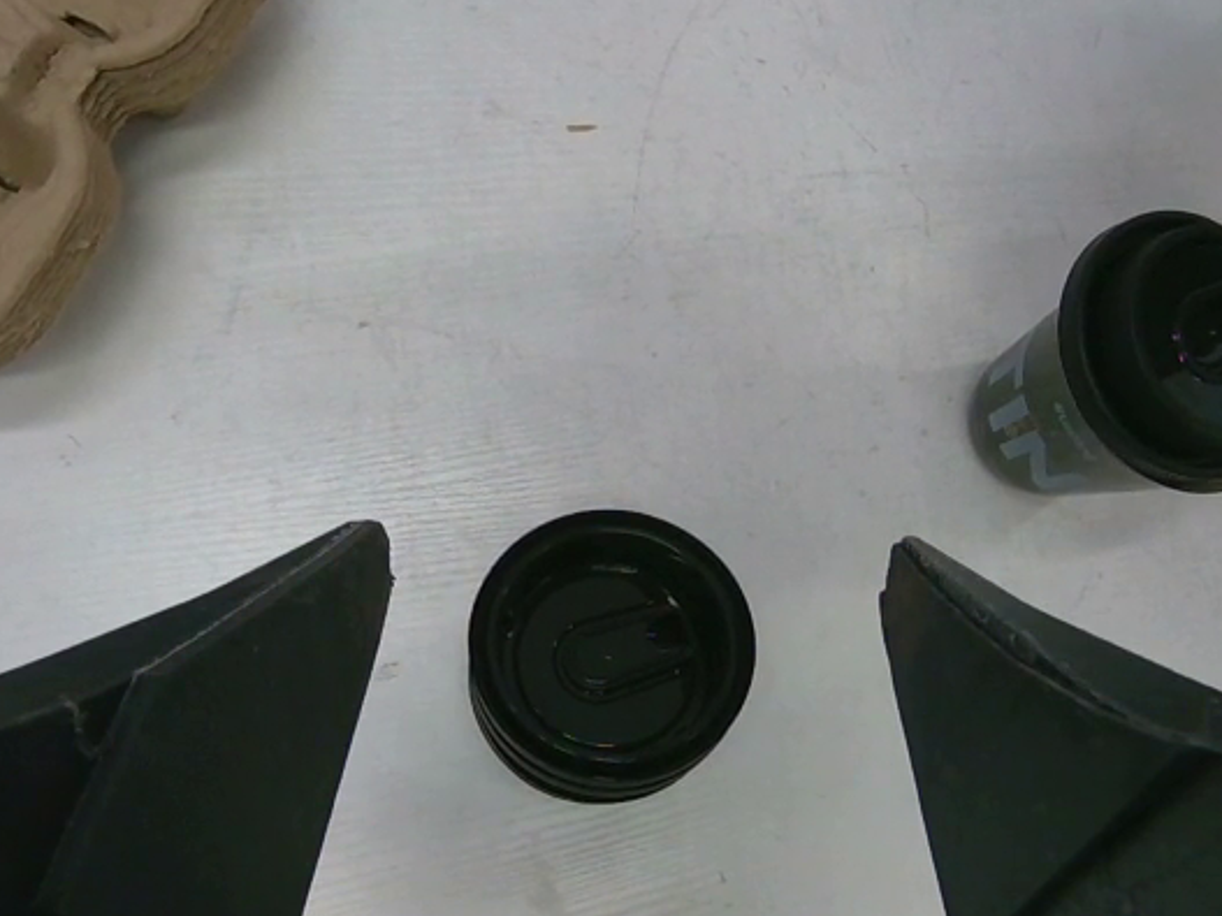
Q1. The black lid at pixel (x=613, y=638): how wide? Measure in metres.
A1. Approximately 0.088 metres.

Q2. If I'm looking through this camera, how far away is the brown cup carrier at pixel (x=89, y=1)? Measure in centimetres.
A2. Approximately 32.4 centimetres.

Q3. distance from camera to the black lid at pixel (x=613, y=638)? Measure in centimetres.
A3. Approximately 29.8 centimetres.

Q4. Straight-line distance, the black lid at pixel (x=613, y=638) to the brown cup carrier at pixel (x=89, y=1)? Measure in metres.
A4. Approximately 0.294 metres.

